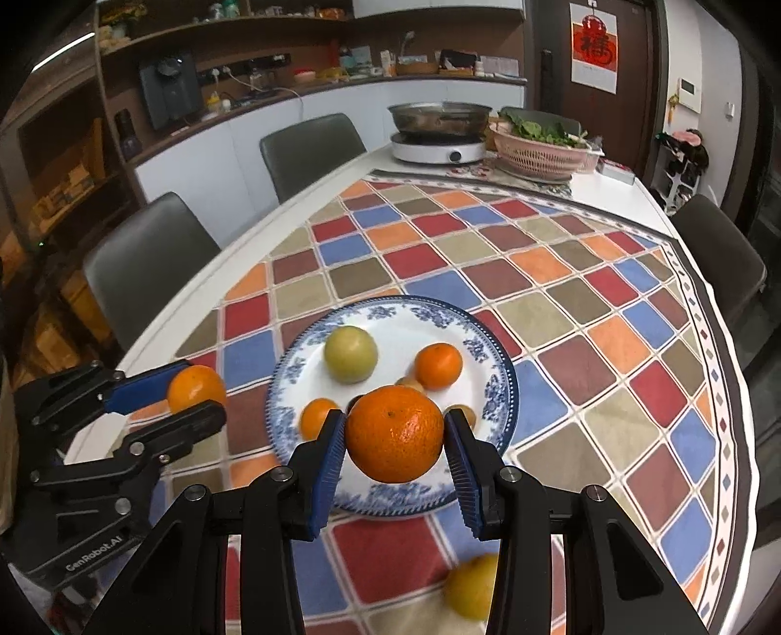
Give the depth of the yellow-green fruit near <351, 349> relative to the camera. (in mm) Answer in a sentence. The distance from the camera to the yellow-green fruit near <351, 349> is 247 mm.
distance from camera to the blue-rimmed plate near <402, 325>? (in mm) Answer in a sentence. From where the picture was taken, the blue-rimmed plate near <402, 325> is about 305 mm away.
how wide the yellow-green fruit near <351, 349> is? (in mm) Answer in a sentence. In reality, the yellow-green fruit near <351, 349> is 46 mm wide.
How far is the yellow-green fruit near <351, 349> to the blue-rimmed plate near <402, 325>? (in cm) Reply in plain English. Straight-line distance, the yellow-green fruit near <351, 349> to the blue-rimmed plate near <402, 325>: 7.6 cm.
